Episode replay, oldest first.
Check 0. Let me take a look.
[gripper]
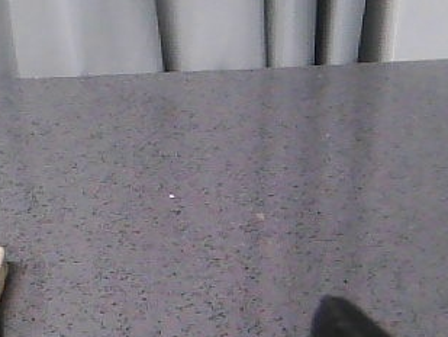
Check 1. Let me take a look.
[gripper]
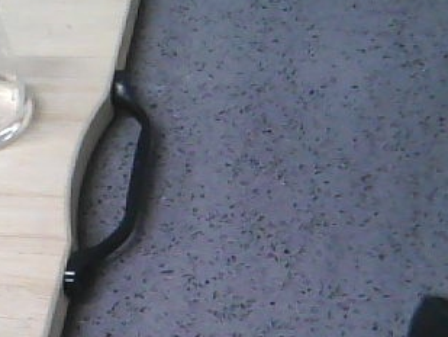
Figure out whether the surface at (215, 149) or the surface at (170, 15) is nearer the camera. The surface at (215, 149)
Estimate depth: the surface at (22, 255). Approximately 26 cm
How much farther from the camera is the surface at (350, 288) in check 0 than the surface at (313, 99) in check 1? 13 cm
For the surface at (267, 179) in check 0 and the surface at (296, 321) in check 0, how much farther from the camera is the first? Approximately 14 cm
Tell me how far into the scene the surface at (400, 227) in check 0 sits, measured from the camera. Approximately 52 cm
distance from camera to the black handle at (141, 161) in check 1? Approximately 30 cm
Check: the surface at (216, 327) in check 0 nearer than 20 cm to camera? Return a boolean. False
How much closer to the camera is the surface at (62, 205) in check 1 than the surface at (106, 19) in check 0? 45 cm
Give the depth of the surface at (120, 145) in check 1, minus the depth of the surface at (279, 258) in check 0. -17 cm
